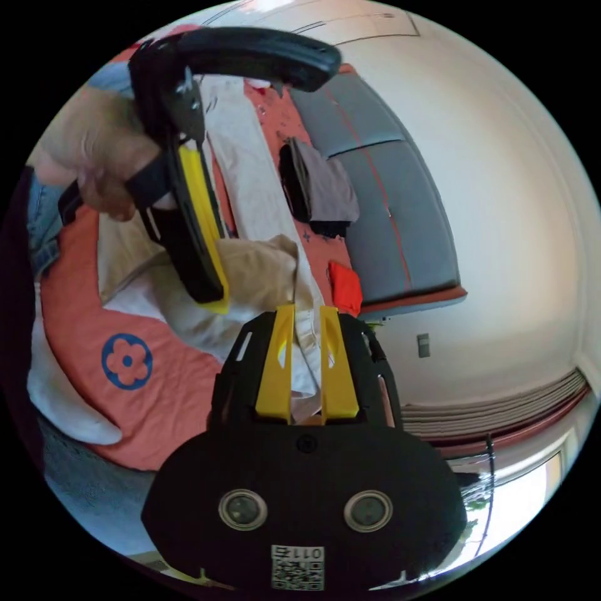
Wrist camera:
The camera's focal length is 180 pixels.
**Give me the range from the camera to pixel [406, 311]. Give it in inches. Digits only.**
35.2

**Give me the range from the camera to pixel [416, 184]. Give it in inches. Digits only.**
28.4

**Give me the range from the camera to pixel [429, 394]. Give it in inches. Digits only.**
41.5

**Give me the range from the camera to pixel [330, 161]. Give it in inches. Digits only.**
24.0

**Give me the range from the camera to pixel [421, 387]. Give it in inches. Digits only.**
42.7

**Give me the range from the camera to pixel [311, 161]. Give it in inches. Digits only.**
19.8

